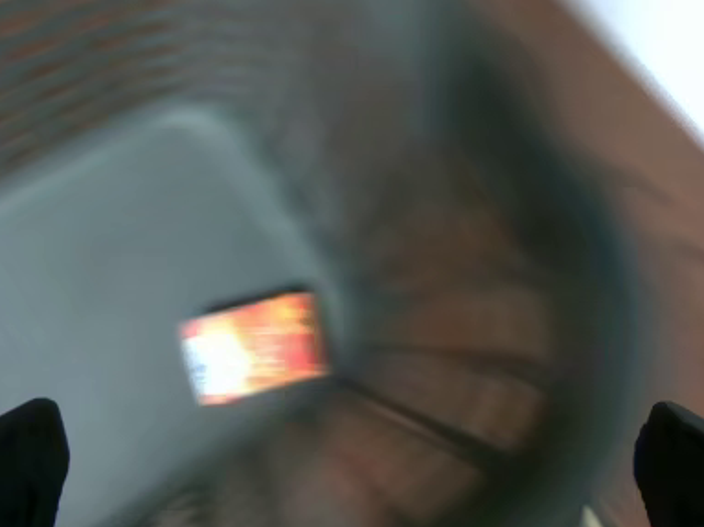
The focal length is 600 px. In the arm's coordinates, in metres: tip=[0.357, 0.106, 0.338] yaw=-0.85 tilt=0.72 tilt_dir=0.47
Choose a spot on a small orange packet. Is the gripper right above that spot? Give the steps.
Small orange packet: pixel (252, 349)
Spot straight below the gripper: (243, 383)
Error right in the image ≈ 0.005 m
Error up in the image ≈ 0.022 m
Image right, in the arm's axes = (cos(yaw), sin(yaw)) = (cos(-0.85), sin(-0.85)) = (0.660, -0.751)
Image up, in the arm's axes = (-sin(yaw), cos(yaw)) = (0.751, 0.660)
Move = error right × image right + error up × image up = 0.005 × (0.660, -0.751) + 0.022 × (0.751, 0.660) = (0.020, 0.011) m
New position = tip + move = (0.357, 0.106) + (0.020, 0.011) = (0.377, 0.117) m
Length of the move = √(0.020² + 0.011²) = 0.023 m
Lined up (within 0.02 m)? 0.023 ≥ 0.02, so no
